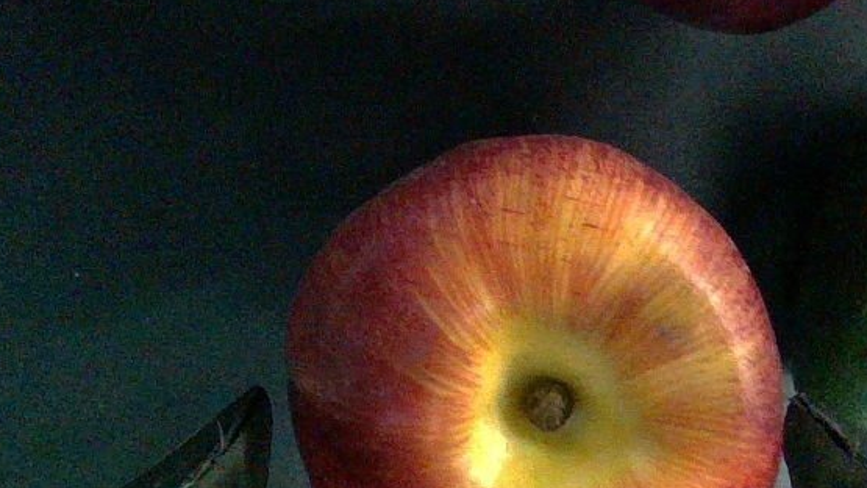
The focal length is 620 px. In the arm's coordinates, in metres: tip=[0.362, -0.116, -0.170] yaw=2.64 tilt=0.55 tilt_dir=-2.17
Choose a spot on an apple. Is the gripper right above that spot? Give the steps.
Apple: pixel (444, 283)
Where the gripper would land: (524, 414)
Offset right in the picture ~ -0.014 m
Offset up in the picture ~ 0.021 m
Picture right, in the arm's axes = (cos(yaw), sin(yaw)) = (cos(2.64), sin(2.64)) = (-0.877, 0.481)
Picture up, in the arm's axes = (-sin(yaw), cos(yaw)) = (-0.481, -0.877)
Move = offset right * picture right + offset up * picture up = -0.014 * (-0.877, 0.481) + 0.021 * (-0.481, -0.877) = (0.002, -0.025) m
New position = tip + move = (0.362, -0.116) + (0.002, -0.025) = (0.364, -0.141) m
Distance to move = sqrt(0.002**2 + (-0.025)**2) = 0.025 m
Lined up (within 0.02 m)? 0.025 >= 0.02, so no
